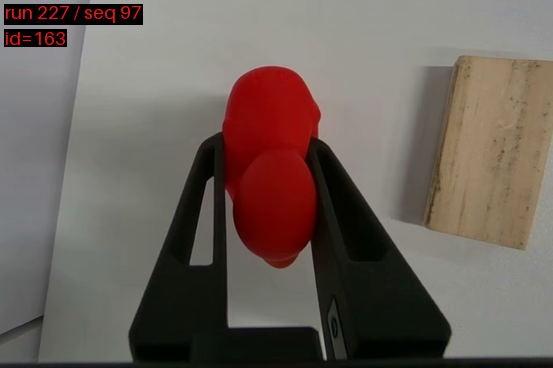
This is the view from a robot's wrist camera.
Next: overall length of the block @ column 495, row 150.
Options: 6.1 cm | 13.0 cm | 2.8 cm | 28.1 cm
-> 6.1 cm
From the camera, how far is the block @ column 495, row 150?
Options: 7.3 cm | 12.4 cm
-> 12.4 cm
